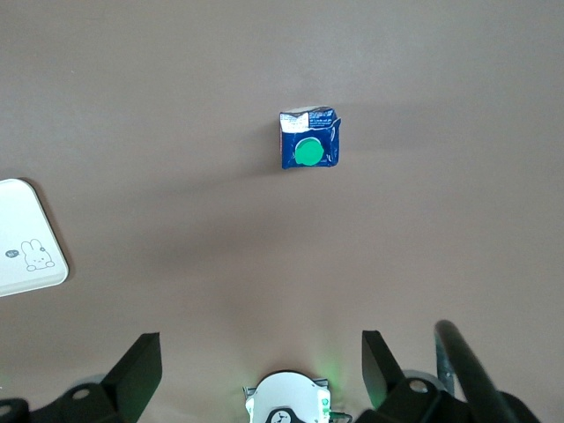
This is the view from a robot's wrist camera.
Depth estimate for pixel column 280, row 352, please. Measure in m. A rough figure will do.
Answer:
0.73 m.
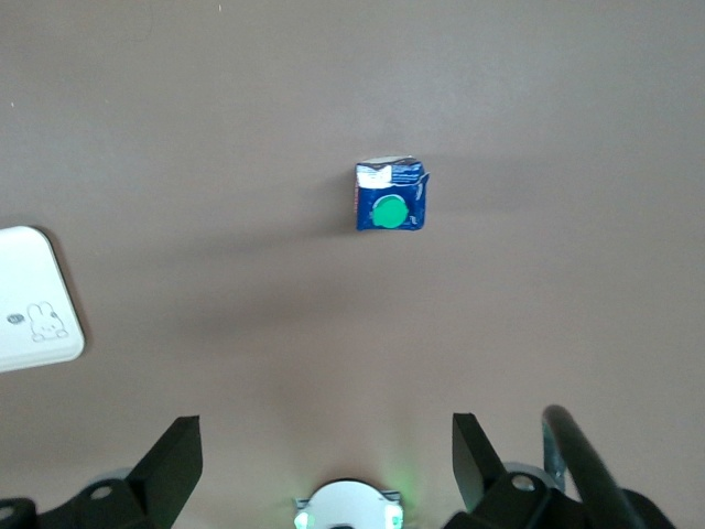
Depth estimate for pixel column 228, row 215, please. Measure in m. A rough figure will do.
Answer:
0.63 m.
